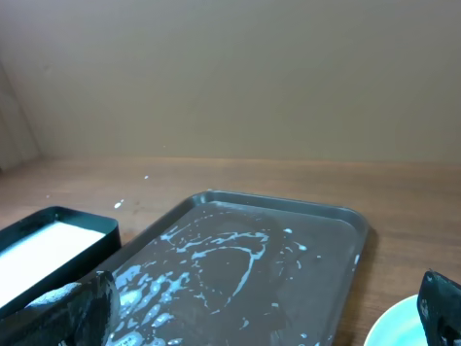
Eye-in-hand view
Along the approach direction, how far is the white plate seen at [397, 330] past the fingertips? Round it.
Approximately 11cm

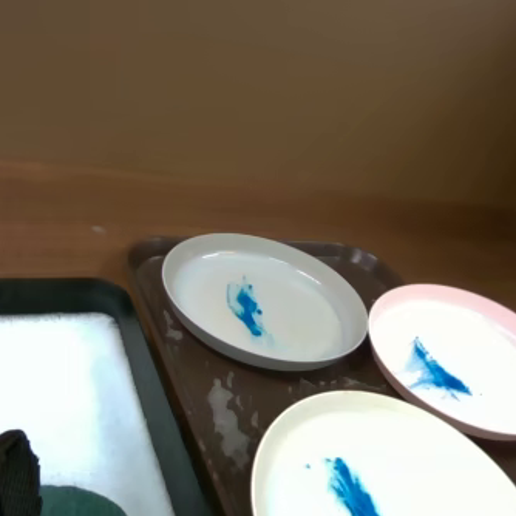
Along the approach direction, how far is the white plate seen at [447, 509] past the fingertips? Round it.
Approximately 15cm

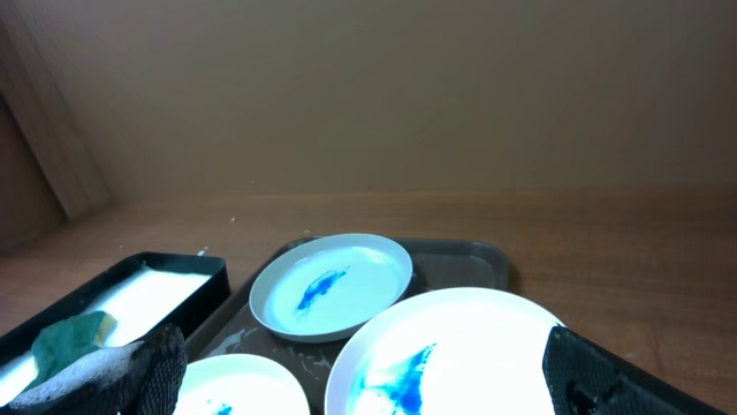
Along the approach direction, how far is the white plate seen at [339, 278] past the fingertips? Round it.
Approximately 30cm

